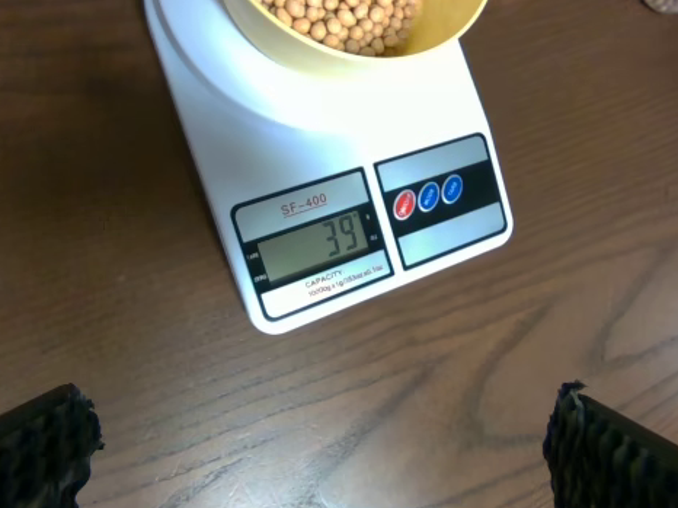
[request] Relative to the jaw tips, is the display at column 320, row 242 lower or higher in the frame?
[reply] higher
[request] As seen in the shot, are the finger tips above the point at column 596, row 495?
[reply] yes
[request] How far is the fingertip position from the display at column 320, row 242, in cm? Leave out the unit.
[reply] 13.3
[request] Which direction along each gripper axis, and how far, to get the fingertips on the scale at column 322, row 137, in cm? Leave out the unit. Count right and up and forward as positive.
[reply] -0.1, 2.3, 15.3
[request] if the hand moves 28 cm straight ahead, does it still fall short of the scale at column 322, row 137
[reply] no
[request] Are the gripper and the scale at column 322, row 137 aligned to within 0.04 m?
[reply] yes
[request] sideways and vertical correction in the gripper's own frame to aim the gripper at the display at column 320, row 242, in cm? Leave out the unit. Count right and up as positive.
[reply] -0.2, -2.1
